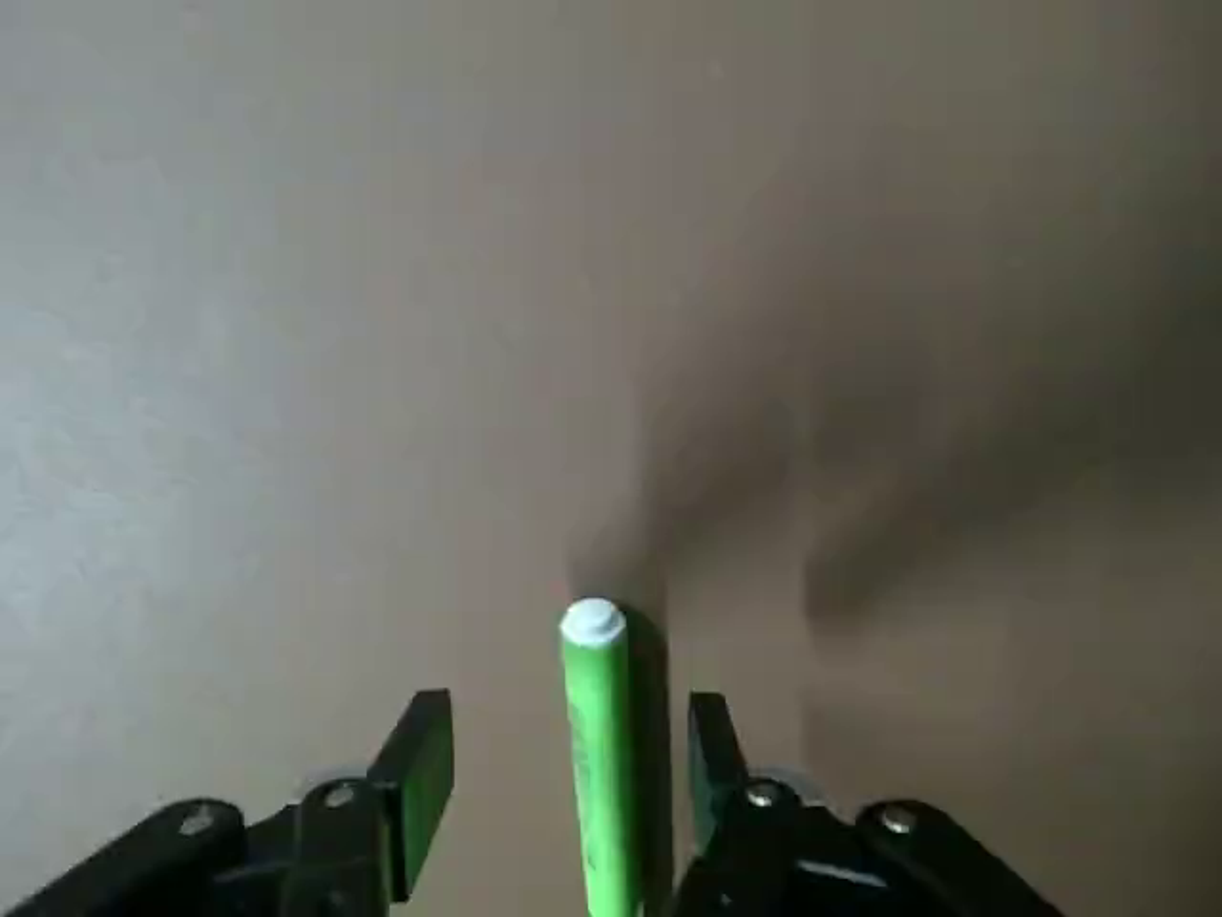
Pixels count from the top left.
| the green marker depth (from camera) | 6.6 inches |
